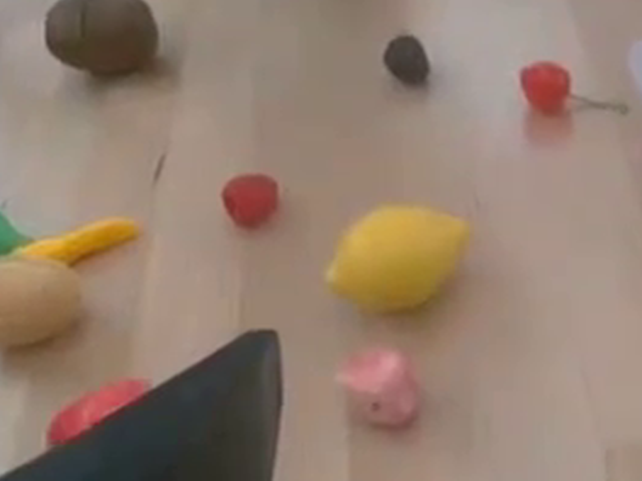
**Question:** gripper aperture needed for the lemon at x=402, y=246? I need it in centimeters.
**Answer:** 4.6 cm.

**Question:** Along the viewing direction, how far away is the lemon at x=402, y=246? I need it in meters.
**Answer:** 0.317 m.

